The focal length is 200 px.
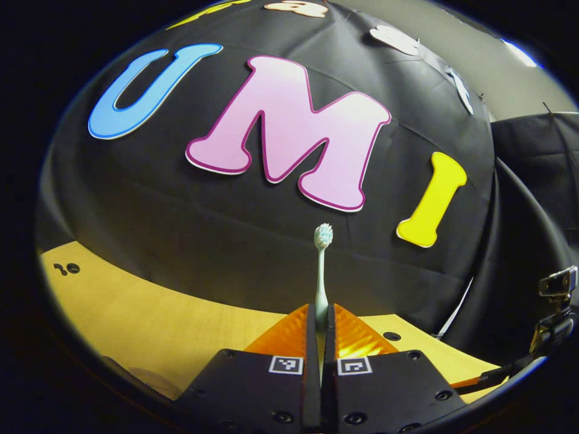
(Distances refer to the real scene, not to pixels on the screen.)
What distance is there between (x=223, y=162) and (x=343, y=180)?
0.241 metres

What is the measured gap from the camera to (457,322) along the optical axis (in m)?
0.457

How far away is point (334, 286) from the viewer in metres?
0.428

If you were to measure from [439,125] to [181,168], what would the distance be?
693 millimetres

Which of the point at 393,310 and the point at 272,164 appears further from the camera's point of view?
the point at 393,310

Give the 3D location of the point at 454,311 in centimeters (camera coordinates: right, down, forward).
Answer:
(69.3, 47.7, 51.0)

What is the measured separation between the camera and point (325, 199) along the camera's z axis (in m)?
0.383

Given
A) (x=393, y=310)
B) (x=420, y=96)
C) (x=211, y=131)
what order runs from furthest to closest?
(x=393, y=310) → (x=420, y=96) → (x=211, y=131)

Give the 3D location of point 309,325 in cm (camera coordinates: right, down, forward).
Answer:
(0.9, 7.3, 9.8)

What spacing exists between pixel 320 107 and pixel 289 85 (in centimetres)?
8.7

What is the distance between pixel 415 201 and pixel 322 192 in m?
0.269

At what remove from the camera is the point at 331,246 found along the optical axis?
1.339ft

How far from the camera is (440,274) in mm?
499

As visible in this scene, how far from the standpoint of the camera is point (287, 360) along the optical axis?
0.196 ft

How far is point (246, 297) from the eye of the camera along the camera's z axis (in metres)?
0.396

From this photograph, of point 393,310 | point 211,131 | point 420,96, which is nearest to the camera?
point 211,131

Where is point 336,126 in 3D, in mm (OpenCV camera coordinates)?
(89, -214, 354)

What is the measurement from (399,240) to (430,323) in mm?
567

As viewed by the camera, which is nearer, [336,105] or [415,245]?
[336,105]

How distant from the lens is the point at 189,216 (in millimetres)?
337

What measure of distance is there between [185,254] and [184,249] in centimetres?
1.0

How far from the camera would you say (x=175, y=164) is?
0.998ft
